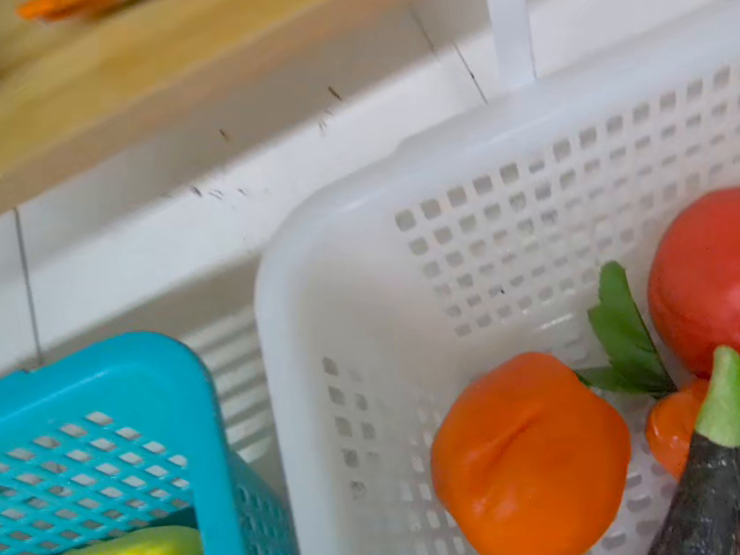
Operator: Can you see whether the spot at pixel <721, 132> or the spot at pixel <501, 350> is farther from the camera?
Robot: the spot at pixel <501, 350>
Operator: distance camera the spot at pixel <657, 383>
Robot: 221 mm
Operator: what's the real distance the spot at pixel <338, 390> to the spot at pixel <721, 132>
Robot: 171 mm
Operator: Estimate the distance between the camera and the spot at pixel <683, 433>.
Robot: 199 mm
